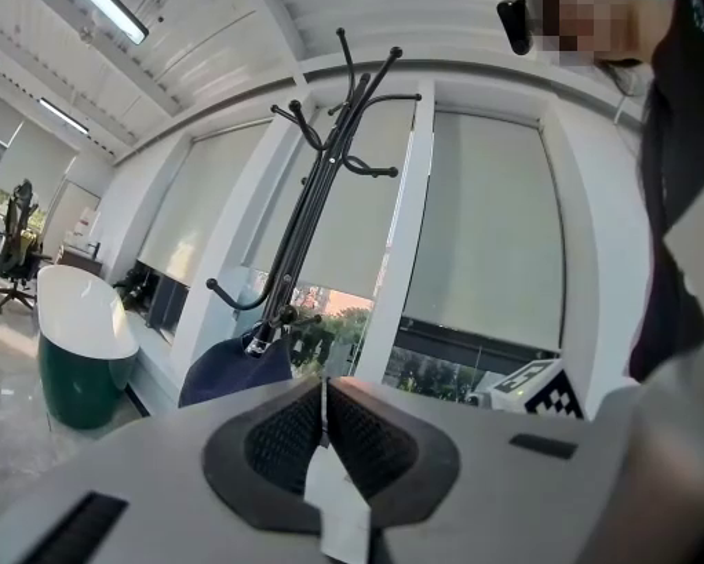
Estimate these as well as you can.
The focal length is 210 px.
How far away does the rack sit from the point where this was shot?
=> 14.5 inches
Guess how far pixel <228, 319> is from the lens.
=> 42.5 inches
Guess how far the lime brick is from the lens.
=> No lime brick visible
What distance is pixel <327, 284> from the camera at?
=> 37.9 inches
